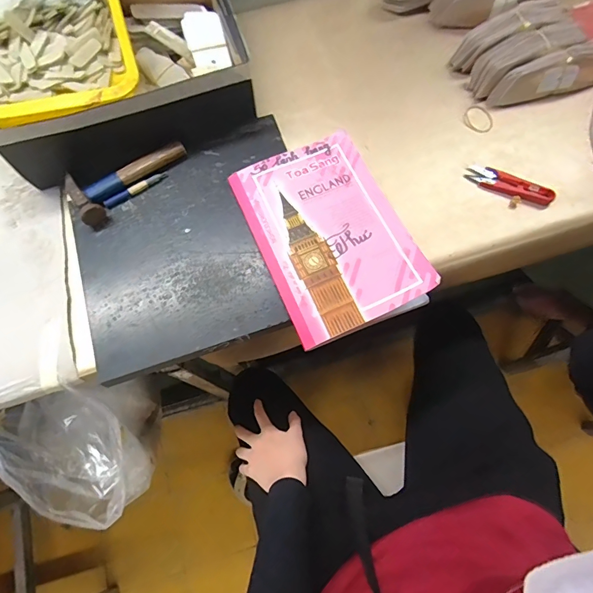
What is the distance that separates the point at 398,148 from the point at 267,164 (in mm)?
204

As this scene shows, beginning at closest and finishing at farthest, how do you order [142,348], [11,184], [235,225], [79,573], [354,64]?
[142,348]
[235,225]
[11,184]
[354,64]
[79,573]

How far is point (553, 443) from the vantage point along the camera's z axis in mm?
1022

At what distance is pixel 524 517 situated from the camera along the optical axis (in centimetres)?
45.5

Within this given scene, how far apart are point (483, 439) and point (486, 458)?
1.01 inches

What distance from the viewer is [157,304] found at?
0.468m

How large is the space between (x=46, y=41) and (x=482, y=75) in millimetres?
587

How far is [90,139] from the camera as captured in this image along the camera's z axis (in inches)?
21.42

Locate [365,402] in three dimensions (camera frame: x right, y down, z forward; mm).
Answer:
(197, 302, 1120)

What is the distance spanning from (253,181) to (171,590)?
105.6 centimetres

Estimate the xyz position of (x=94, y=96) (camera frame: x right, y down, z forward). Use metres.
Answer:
(-0.232, -0.230, 0.454)

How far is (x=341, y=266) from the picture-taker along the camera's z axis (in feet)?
1.515

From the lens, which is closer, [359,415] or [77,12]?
[77,12]

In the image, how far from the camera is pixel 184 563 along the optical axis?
3.368 feet

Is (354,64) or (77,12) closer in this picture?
(77,12)

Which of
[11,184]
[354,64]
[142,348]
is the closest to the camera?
[142,348]

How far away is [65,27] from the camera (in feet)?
1.656

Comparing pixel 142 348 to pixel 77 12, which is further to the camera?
pixel 77 12

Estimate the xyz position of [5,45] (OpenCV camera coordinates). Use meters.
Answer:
(-0.364, -0.314, 0.492)

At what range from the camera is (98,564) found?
1.008 meters

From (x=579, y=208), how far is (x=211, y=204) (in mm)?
486

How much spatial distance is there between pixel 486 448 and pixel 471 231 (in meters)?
0.307

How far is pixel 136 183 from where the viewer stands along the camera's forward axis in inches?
20.33
